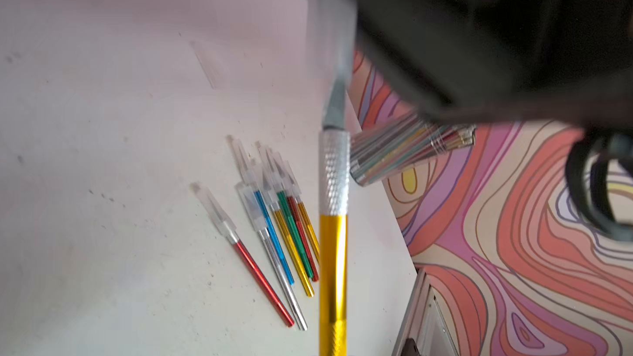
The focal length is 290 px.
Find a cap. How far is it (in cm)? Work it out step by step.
Pixel: (224, 224)
Endpoints: (199, 189), (236, 242)
Apparent size = sqrt((236 - 199)^2 + (242 - 189)^2) = 65 px
Real size: about 5.0 cm
Depth = focal length * real size / apparent size = 290 * 5.0 / 65 = 22.3 cm
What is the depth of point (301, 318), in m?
0.290
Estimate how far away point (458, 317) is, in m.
0.669
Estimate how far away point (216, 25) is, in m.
0.307
